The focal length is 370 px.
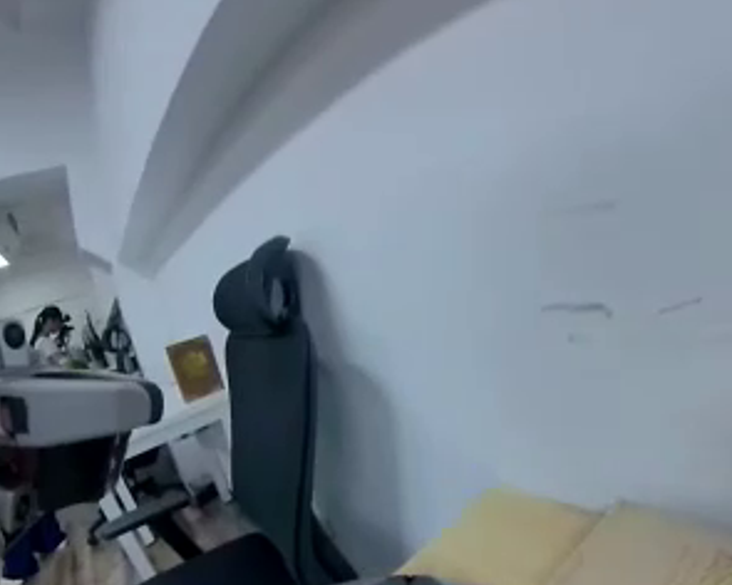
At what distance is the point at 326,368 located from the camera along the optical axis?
2.593 feet

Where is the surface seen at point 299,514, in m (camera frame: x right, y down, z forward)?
(-0.125, 0.368, 0.563)

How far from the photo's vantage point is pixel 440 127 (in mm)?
468

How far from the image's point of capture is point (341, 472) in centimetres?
84.8

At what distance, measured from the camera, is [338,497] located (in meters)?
0.899

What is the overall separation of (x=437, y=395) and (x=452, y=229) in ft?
0.803

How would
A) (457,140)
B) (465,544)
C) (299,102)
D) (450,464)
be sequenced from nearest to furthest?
(465,544) → (457,140) → (450,464) → (299,102)

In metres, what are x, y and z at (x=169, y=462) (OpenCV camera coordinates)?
(-1.406, 1.100, 2.324)

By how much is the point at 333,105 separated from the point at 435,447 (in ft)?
1.911

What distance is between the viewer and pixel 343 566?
0.707 metres

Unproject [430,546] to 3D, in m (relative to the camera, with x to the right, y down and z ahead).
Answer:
(0.074, 0.309, 0.384)

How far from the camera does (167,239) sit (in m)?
1.642

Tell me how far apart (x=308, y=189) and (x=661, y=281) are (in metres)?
0.585

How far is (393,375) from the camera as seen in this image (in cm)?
62.0

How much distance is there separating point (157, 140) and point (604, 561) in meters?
1.158

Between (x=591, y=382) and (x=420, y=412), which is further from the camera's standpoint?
(x=420, y=412)

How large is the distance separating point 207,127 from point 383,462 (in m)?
0.887

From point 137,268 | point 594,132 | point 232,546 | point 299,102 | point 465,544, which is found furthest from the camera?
point 137,268

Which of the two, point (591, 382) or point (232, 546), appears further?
point (232, 546)

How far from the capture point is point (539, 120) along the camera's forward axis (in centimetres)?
36.9

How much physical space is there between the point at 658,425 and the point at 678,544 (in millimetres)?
123

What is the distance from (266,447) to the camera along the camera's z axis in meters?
0.702

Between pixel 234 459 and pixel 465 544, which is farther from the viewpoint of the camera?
pixel 234 459
